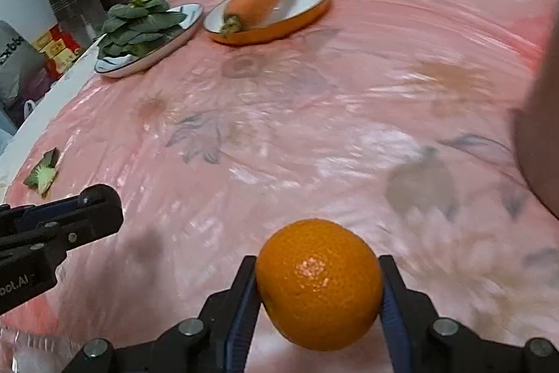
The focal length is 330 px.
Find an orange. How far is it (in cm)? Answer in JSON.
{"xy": [316, 272], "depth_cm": 9.0}
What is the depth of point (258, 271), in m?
0.10
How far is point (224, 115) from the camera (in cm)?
28.0
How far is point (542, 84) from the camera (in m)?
0.18
